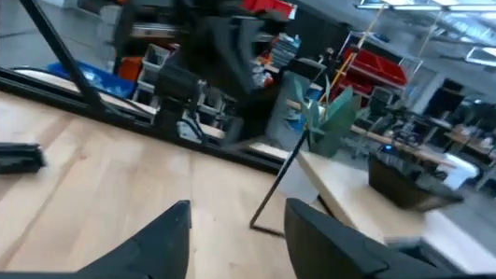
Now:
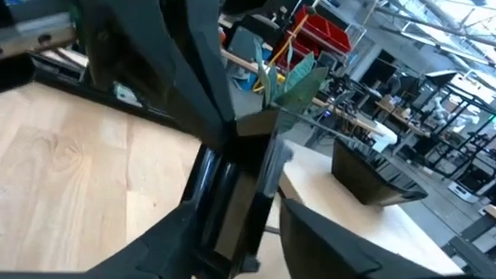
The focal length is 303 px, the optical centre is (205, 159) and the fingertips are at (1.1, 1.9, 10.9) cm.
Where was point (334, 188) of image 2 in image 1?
[372, 196]
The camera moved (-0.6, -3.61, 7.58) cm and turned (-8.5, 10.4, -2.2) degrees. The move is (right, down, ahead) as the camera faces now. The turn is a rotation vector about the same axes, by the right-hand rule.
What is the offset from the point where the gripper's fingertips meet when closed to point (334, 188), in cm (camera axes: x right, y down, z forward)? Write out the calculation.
In image 1: (372, 196)
Lens distortion: small
Corrected for the turn = (372, 196) rotated by (8.5, -10.4, 2.2) degrees = (305, 155)
Disparity in y = 155 − 188 = -33 px
Pixels from centre = 155 − 159 = -4 px
Depth = (focal length × move down − pixels from centre × move ahead) / disparity = (303 × (-3.61) − (-4) × 7.58) / (-33) = (-1093.83 − (-30.32)) / (-33) = -1063.51 / (-33) = 32.2 cm
Right of the camera ≈ 13.8 cm
Down from the camera ≈ 3.0 cm
From the fingertips = (right, down, depth) − fingertips = (13.8, 3.0, 32.2) − (1.1, 1.9, 10.9) = (12.7, 1.1, 21.3) cm
Is that point where the fingertips would close? no
